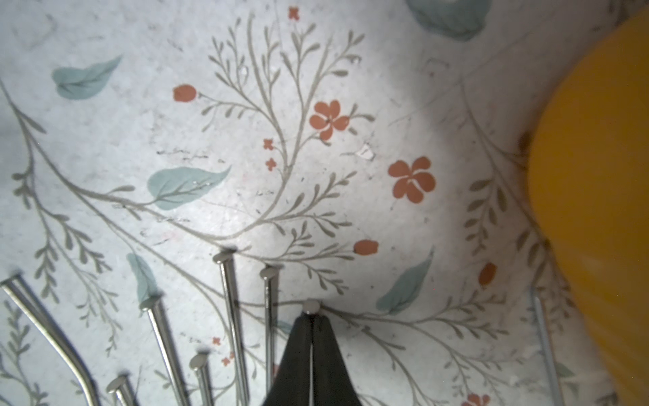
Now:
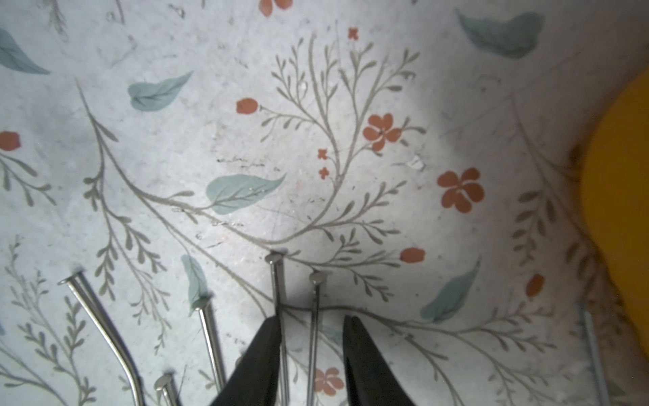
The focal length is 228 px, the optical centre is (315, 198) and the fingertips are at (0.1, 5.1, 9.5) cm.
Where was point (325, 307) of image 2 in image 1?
[279, 302]
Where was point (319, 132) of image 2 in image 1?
[264, 121]
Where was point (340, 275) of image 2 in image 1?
[293, 269]
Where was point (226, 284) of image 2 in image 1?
[177, 282]
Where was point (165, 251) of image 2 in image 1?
[109, 250]
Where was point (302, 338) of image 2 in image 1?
[258, 334]
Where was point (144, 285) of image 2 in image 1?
[89, 286]
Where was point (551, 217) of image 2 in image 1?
[502, 205]
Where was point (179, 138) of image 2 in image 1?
[114, 129]
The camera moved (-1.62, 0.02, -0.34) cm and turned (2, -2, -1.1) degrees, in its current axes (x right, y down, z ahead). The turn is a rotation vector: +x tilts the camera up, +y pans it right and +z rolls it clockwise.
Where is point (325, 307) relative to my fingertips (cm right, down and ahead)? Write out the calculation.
In image 1: (279, 302)
Lens distortion: small
With the camera's turn undone = (279, 302) rotated by (-2, 2, 1.1) degrees = (284, 311)
Shift in x = 284 - 325 = -41 px
Pixels from centre = 284 - 315 = -31 px
Depth = (focal length * move right - pixels from centre * move ahead) / shift = (228 * (-1.62) - (-31) * (-0.34)) / (-41) = (-369.36 - 10.54) / (-41) = -379.9 / (-41) = 9.3 cm
Right of the camera: about 0.4 cm
Down from the camera: about 4.1 cm
From the fingertips = (right, down, depth) - fingertips = (0.4, 4.1, 9.3) - (0.1, 5.1, 9.5) = (0.3, -1.0, -0.2) cm
Between the fingers? yes
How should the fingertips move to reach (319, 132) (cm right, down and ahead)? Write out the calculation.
In image 1: (264, 121)
Lens distortion: small
With the camera's turn undone = (264, 121) rotated by (-2, 2, 1.1) degrees = (274, 129)
Shift in x = 274 - 319 = -45 px
Pixels from centre = 274 - 315 = -41 px
Depth = (focal length * move right - pixels from centre * move ahead) / shift = (228 * (-1.62) - (-41) * (-0.34)) / (-45) = (-369.36 - 13.94) / (-45) = -383.3 / (-45) = 8.5 cm
Right of the camera: about 0.2 cm
Down from the camera: about -2.3 cm
From the fingertips = (right, down, depth) - fingertips = (0.2, -2.3, 8.5) - (0.1, 5.1, 9.5) = (0.1, -7.4, -1.0) cm
Between the fingers? no
